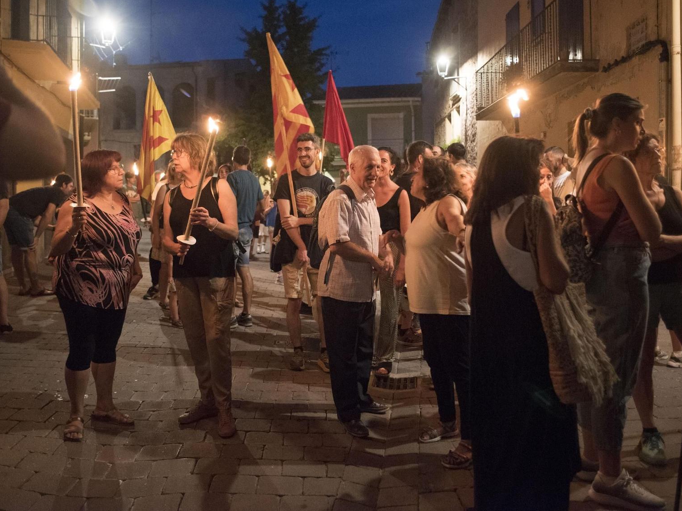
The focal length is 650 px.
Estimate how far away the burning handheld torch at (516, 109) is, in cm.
473.4
